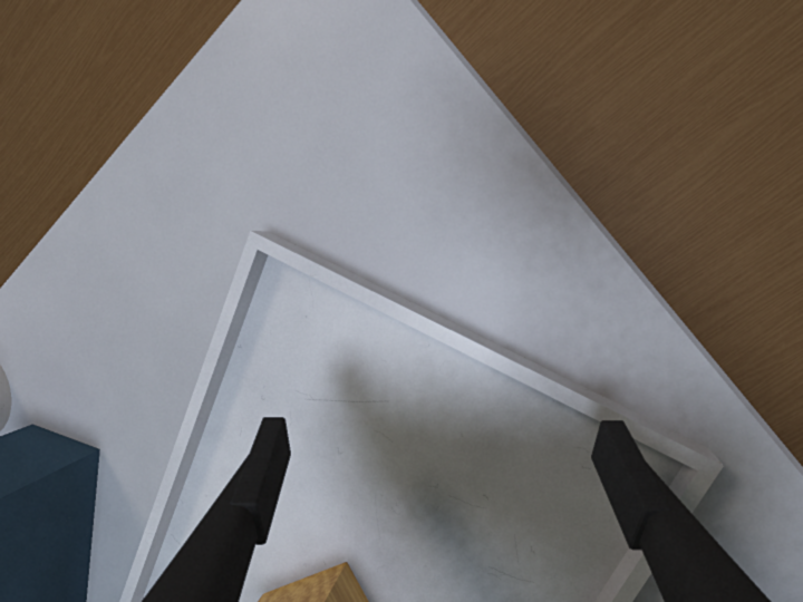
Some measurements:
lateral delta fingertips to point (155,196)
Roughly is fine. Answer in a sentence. Centering the tool tip on point (155,196) calls for a sideways translation of 5 inches left.
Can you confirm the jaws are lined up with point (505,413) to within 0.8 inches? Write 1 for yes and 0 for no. 0
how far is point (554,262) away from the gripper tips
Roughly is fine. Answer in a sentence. From the end effector fingertips to point (554,262) it is 3 inches.
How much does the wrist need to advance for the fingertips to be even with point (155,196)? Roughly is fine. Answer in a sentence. The axial distance from the jaws to point (155,196) is 4 inches.
